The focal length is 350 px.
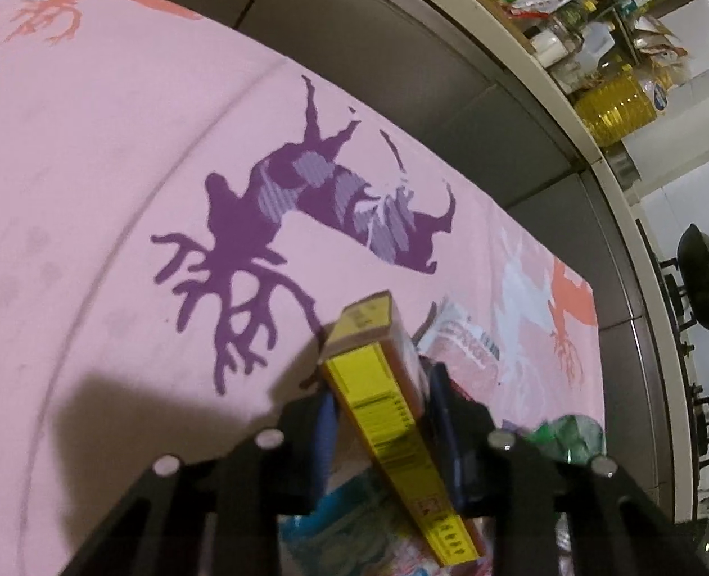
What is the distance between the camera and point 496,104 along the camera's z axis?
504 millimetres

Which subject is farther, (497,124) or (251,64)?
(497,124)

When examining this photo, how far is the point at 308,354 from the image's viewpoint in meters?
0.164

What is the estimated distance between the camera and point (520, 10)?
606 millimetres

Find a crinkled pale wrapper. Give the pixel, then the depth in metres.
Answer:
[463,338], 0.193 metres

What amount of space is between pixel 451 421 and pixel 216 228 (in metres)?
0.134

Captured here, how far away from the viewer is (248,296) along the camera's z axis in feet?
0.513

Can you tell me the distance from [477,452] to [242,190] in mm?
162

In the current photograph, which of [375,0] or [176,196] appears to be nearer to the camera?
[176,196]

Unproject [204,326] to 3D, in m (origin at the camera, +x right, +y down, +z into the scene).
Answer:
(-0.065, 0.016, 0.139)

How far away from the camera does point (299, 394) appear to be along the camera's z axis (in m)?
0.154

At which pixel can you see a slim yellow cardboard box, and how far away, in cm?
(379,388), 10.2 cm

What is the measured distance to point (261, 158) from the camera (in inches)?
7.39

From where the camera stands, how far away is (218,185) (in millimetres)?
166

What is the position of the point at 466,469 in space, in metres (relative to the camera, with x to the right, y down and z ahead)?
(0.025, 0.042, 0.069)

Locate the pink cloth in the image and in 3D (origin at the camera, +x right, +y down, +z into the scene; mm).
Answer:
(98,191), at (-121, -45, 125)

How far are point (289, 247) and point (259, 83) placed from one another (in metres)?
0.131

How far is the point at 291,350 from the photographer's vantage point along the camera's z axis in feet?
0.524

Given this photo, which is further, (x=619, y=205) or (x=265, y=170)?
(x=619, y=205)

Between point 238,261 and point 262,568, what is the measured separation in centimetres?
13.7
